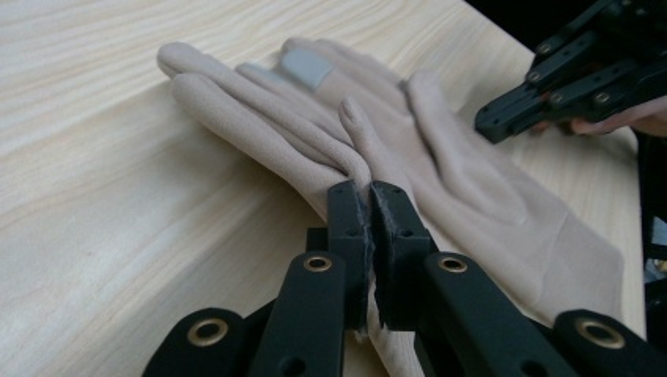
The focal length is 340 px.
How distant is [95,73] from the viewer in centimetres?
15.8

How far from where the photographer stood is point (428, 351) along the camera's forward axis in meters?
0.073

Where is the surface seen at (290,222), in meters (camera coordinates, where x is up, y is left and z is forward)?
(-0.015, 0.020, 0.156)

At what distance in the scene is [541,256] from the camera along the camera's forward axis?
0.639 ft

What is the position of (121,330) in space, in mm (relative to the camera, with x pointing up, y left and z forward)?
(-47, 70, 112)

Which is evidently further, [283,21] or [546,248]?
[283,21]

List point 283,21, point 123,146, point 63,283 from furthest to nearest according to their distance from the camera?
point 283,21, point 123,146, point 63,283

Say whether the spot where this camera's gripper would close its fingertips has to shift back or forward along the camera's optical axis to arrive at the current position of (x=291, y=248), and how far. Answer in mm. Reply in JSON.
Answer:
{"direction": "forward", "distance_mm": 36}

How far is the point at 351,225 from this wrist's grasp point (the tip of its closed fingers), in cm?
2.7

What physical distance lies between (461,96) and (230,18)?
0.591 ft

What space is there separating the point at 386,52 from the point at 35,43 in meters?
0.212

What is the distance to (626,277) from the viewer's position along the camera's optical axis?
0.730 feet

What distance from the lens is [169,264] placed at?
0.419 feet

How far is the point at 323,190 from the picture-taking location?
12.4 cm

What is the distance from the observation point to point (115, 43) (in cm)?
17.2

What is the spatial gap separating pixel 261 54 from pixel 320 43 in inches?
1.53

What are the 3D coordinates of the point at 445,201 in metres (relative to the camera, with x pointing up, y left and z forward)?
(-0.007, -0.062, 0.188)

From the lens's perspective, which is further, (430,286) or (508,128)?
(508,128)

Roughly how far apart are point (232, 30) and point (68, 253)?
0.507 feet

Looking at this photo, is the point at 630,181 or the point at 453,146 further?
the point at 630,181

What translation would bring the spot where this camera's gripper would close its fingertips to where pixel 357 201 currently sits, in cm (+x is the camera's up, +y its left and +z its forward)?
(0.4, 0.2, -1.3)

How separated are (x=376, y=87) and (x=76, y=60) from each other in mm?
158

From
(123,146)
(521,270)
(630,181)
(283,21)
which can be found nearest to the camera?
(123,146)

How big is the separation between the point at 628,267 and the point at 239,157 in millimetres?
262

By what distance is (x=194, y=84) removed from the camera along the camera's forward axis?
12.4cm

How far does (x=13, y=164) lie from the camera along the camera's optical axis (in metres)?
0.126

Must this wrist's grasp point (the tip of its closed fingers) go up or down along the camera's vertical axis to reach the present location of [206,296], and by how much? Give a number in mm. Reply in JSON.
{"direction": "down", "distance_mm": 33}
